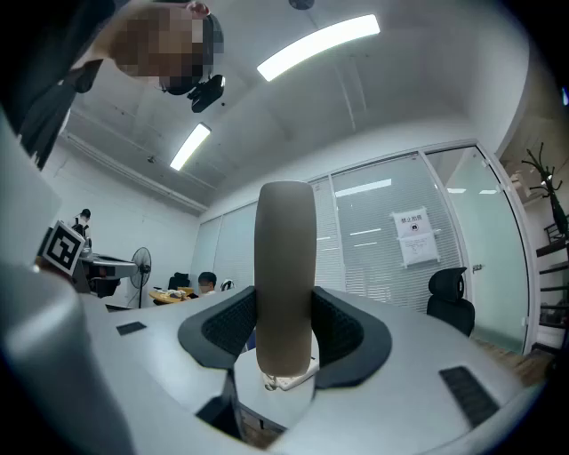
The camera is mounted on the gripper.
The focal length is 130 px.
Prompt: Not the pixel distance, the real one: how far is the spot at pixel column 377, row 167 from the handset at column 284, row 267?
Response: about 1.6 m

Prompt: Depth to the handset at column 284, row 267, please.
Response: about 0.1 m

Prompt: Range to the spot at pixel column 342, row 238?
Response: about 1.2 m

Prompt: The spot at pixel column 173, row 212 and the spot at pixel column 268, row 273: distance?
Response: about 3.7 m

